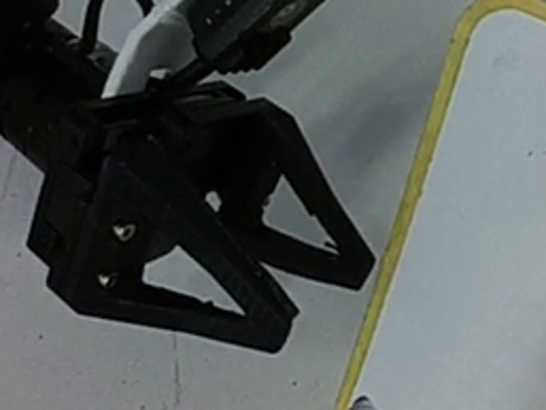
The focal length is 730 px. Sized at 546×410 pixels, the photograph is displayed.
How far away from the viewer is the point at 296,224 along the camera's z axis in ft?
1.346

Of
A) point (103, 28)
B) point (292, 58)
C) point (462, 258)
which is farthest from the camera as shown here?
point (103, 28)

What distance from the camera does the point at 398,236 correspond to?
0.869 ft

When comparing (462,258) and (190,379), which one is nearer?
(462,258)

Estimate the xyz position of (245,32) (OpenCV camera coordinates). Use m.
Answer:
(-0.010, -0.060, 0.250)

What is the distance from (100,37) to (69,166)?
12.67 inches

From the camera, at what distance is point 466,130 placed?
23.2cm

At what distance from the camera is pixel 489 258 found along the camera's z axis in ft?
0.789

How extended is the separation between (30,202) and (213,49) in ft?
0.845

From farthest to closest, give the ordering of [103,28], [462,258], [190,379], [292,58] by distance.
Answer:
1. [103,28]
2. [292,58]
3. [190,379]
4. [462,258]

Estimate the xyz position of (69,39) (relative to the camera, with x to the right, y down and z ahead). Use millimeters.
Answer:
(-91, -71, 308)

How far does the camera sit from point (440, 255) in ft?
0.833

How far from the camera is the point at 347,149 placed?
0.434 metres

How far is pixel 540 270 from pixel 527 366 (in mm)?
38

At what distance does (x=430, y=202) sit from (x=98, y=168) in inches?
4.59

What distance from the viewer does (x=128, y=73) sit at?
0.270 meters

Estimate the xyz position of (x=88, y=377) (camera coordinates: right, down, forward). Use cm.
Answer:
(-10.2, 9.5, 38.8)

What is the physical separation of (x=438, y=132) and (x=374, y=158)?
0.616ft

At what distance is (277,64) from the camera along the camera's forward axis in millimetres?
485

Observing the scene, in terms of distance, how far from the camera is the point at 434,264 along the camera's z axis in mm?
257

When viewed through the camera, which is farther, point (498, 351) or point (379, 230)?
point (379, 230)

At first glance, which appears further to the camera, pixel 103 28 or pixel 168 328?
pixel 103 28
